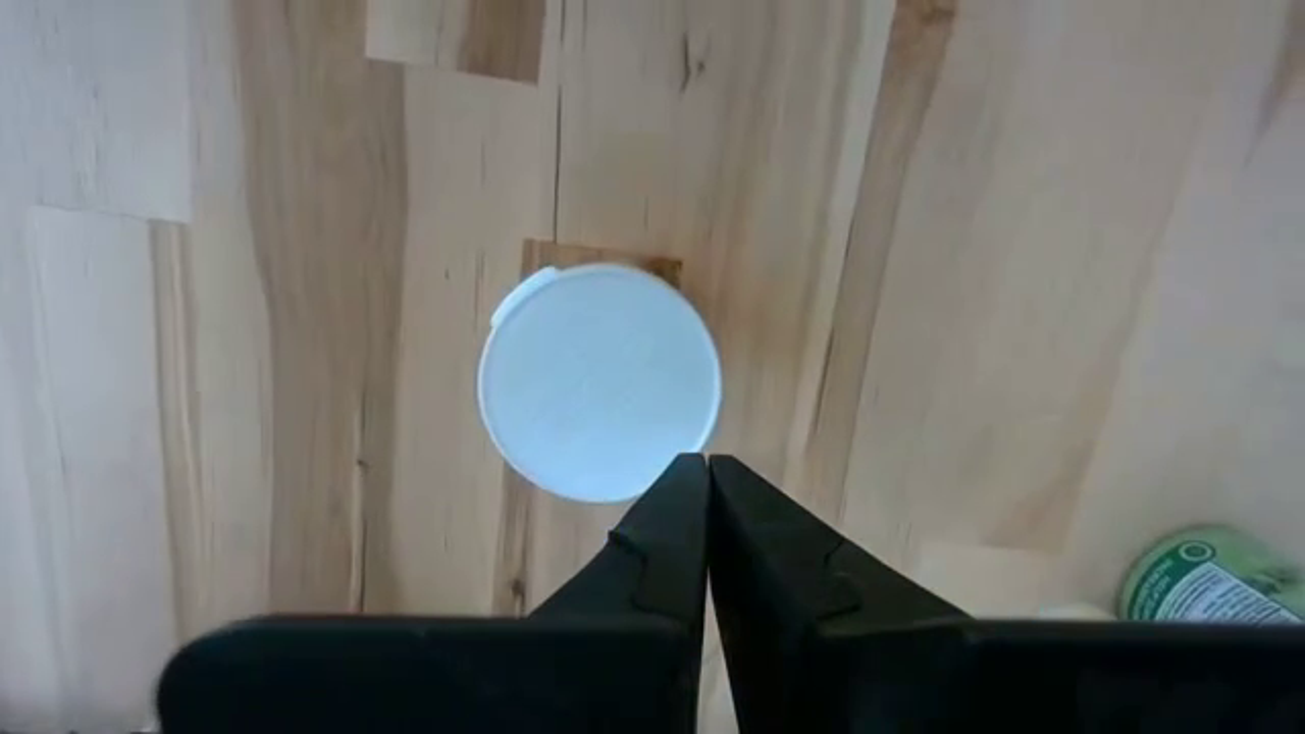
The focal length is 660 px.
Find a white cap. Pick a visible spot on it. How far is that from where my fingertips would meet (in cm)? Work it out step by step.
Where the fingertips would meet: at (717, 487), depth ≈ 11.0 cm
White cap: at (600, 363), depth ≈ 12.3 cm
Ahead = object depth − fingertip depth = 12.3 − 11.0 = 1.3 cm
Right of the fingertips ≈ -2.1 cm
Down from the fingertips ≈ -2.1 cm
Straight-line distance = √(ahead² + right² + down²) = √(1.3² + (-2.1)² + (-2.1)²) = 3.2 cm
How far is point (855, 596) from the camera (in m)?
0.062
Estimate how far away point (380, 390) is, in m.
0.189
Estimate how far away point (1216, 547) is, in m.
0.208
